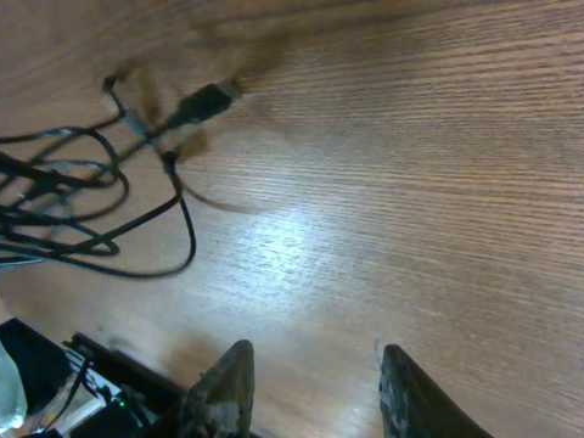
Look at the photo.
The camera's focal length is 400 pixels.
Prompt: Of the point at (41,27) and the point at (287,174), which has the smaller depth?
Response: Comparing the point at (41,27) with the point at (287,174), the nearer to the camera is the point at (287,174).

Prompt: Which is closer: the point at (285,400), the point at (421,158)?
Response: Looking at the point at (285,400) and the point at (421,158), the camera sits closer to the point at (421,158).

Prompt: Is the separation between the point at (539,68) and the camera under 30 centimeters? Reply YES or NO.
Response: YES

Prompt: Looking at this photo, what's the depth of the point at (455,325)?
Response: From where the picture was taken, the point at (455,325) is about 18.3 centimeters away.

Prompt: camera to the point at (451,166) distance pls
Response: The point at (451,166) has a depth from the camera of 15.7 centimeters.

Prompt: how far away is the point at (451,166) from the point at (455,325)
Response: The distance separating the point at (455,325) and the point at (451,166) is roughly 7.8 centimeters.

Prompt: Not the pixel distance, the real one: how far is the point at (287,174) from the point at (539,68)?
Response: A straight line from the point at (287,174) to the point at (539,68) would be 12.6 centimeters long.

